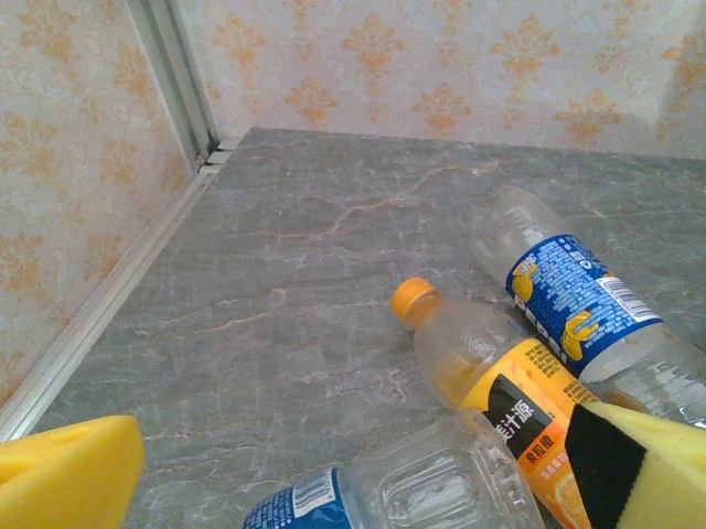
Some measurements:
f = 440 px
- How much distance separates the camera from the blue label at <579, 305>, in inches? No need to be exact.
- ~10 in
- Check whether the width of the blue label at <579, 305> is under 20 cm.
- Yep
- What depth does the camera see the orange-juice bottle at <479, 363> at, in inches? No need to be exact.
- ~9 in
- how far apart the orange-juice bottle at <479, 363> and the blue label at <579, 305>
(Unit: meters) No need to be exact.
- ~0.08 m
